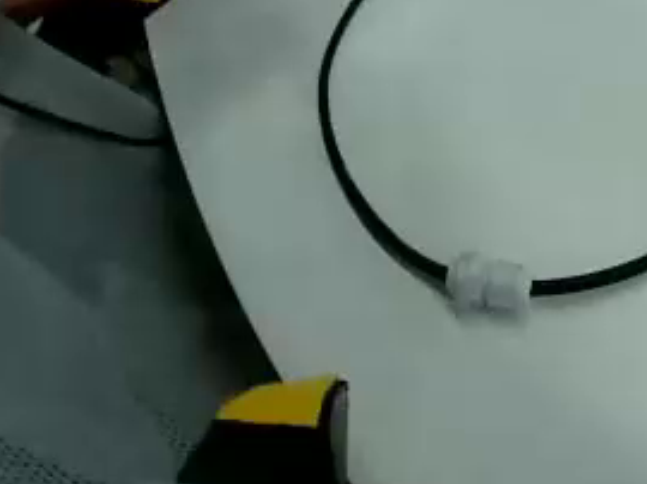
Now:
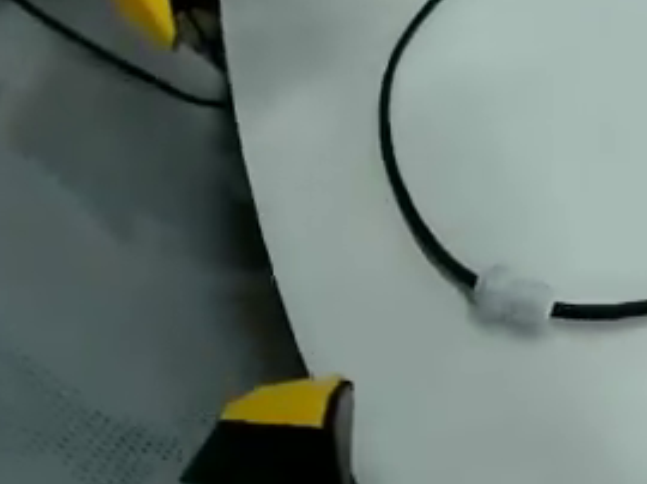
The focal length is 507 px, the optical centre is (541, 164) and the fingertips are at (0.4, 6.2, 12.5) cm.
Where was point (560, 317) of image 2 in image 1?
[539, 295]
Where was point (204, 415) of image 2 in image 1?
[182, 441]
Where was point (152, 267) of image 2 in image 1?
[107, 316]
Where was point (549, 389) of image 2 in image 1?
[537, 372]
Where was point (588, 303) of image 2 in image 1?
[563, 276]
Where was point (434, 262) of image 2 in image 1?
[401, 261]
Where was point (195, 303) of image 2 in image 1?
[152, 347]
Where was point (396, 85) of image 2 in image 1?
[333, 84]
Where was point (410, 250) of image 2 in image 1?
[375, 252]
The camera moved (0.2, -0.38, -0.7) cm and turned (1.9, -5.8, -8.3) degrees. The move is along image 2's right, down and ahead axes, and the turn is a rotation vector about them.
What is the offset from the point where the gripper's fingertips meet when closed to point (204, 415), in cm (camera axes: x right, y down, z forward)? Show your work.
Match in image 1: (182, 441)
Lens distortion: too large to triangulate
Estimated depth ~ 16.0 cm
Right of the camera ~ -14.3 cm
Down from the camera ~ 10.7 cm
From the fingertips = (right, down, depth) - fingertips = (-14.3, 10.7, 16.0) - (0.4, 6.2, 12.5) = (-14.7, 4.5, 3.5) cm
Between the fingers? no
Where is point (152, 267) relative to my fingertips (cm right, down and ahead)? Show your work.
Match in image 1: (107, 316)
Lens distortion: too large to triangulate
Estimated depth ~ 18.9 cm
Right of the camera ~ -19.0 cm
Down from the camera ~ 5.0 cm
From the fingertips = (right, down, depth) - fingertips = (-19.0, 5.0, 18.9) - (0.4, 6.2, 12.5) = (-19.4, -1.2, 6.4) cm
Between the fingers? no
